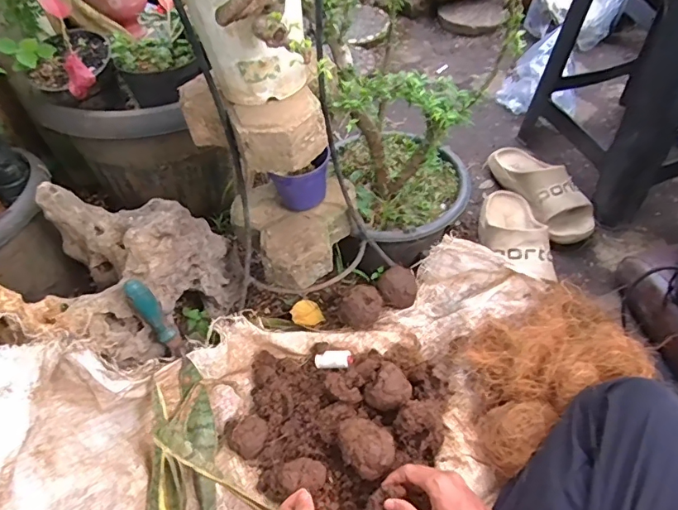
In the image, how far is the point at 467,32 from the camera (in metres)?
1.53

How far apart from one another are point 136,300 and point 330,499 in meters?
0.34

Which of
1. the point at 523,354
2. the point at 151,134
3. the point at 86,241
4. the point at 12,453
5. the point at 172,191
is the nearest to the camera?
the point at 12,453

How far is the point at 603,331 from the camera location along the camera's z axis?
23.78 inches

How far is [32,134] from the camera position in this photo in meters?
1.02

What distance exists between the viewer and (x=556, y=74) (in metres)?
1.07

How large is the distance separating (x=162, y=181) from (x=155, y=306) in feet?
1.00

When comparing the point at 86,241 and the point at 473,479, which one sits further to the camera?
the point at 86,241

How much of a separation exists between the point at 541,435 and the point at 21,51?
858mm

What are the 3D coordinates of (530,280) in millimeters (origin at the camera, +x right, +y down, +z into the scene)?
(301, 40, 754)

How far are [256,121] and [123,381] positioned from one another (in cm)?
34.2

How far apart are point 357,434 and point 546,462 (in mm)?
218

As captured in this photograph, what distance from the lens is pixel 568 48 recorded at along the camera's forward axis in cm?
105.2

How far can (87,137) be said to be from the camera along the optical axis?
0.75 m

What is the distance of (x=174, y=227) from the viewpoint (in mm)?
617

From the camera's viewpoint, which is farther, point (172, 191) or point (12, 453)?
point (172, 191)

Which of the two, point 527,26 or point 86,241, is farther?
point 527,26

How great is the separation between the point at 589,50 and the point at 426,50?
0.47 meters

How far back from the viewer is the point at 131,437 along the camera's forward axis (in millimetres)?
616

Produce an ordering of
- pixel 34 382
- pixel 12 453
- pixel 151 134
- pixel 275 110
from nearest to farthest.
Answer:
pixel 12 453 → pixel 34 382 → pixel 275 110 → pixel 151 134

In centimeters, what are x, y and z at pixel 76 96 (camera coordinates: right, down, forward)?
(-38.0, -22.9, 69.4)

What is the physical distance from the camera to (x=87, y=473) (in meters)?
0.51

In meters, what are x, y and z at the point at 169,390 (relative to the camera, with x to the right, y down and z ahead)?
(-0.232, 0.185, 0.655)
